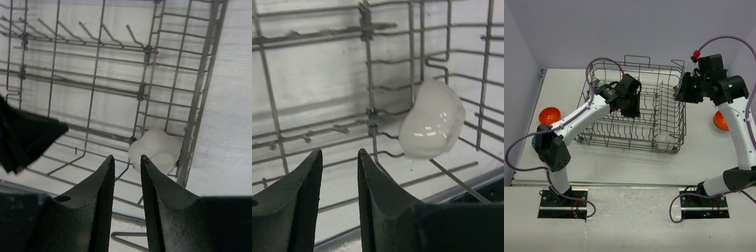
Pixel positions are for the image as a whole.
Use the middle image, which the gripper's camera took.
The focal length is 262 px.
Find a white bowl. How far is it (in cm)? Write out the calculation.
Location: (432, 122)
Edges: (416, 159), (450, 88)
Span in the image = √((450 - 416)² + (159 - 88)²) = 79 px
True span ≈ 8.3 cm
Depth = focal length · true span / span in the image = 262 · 8.3 / 79 = 27.5 cm
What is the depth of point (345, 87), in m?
0.323
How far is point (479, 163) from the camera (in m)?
0.455
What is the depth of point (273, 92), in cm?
29.4
